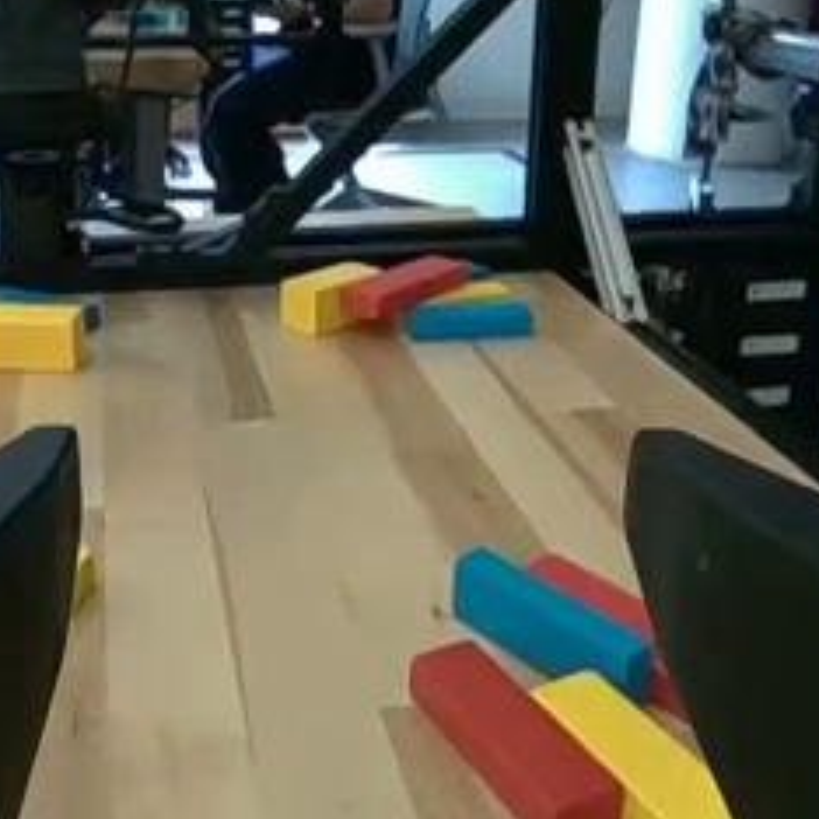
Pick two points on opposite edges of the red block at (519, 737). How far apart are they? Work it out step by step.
Actual size ~ 2.6 cm
Endpoints: (481, 776), (543, 714)
Size in the image = sqrt((543 - 481)**2 + (776 - 714)**2) = 88 px
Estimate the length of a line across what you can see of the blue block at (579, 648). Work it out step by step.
Actual size ~ 7.4 cm
Endpoints: (456, 579), (648, 687)
Size in the image = sqrt((648 - 456)**2 + (687 - 579)**2) = 220 px
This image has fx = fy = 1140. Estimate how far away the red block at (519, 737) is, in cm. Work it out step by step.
Depth = focal length * actual size / size in the image = 1140 * 2.6 / 88 = 33.7 cm
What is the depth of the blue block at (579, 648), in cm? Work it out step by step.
Depth = focal length * actual size / size in the image = 1140 * 7.4 / 220 = 38.3 cm
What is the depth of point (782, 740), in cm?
8.1
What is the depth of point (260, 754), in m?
0.342
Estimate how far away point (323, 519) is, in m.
0.472
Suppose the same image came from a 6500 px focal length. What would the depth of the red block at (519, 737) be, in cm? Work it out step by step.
Depth = focal length * actual size / size in the image = 6500 * 2.6 / 88 = 192.0 cm
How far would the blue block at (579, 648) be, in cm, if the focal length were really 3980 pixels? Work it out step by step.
Depth = focal length * actual size / size in the image = 3980 * 7.4 / 220 = 133.9 cm
